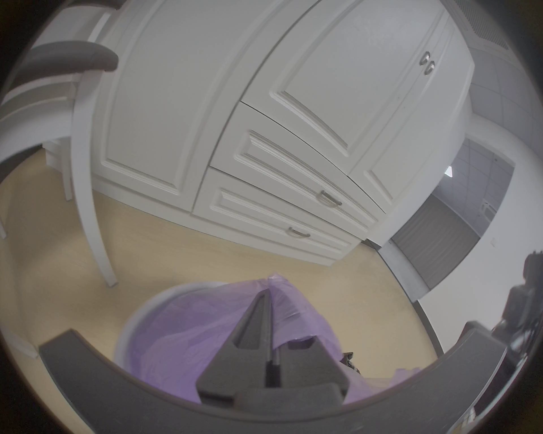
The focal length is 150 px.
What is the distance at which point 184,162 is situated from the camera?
349 millimetres

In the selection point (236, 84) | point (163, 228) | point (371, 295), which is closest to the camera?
point (236, 84)

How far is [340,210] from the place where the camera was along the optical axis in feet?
1.773

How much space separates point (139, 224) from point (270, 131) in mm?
499

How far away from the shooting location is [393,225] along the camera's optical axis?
1661mm

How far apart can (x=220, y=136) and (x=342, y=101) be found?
0.339 meters

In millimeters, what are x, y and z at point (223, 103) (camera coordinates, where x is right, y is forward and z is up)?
(-111, 280, 267)

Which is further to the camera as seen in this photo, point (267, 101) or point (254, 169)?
point (254, 169)

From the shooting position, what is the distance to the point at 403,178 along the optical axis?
0.500 metres

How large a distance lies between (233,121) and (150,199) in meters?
0.367

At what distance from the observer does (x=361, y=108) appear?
319mm

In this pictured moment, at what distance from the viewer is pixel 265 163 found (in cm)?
38.8

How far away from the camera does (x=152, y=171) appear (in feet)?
1.125

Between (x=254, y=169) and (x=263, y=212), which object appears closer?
(x=254, y=169)

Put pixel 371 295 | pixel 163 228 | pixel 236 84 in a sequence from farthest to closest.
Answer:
pixel 371 295
pixel 163 228
pixel 236 84

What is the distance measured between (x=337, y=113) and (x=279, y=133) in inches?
6.89

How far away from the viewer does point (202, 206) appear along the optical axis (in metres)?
0.444

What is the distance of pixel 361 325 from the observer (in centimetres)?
56.9

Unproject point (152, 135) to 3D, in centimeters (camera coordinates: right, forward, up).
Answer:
(-30.9, 28.4, 21.4)

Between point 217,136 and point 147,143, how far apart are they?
7.94 inches

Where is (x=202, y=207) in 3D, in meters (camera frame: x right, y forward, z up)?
(-0.221, 0.447, 0.032)

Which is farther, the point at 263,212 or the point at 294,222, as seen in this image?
the point at 294,222

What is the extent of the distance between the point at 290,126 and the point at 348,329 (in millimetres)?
822
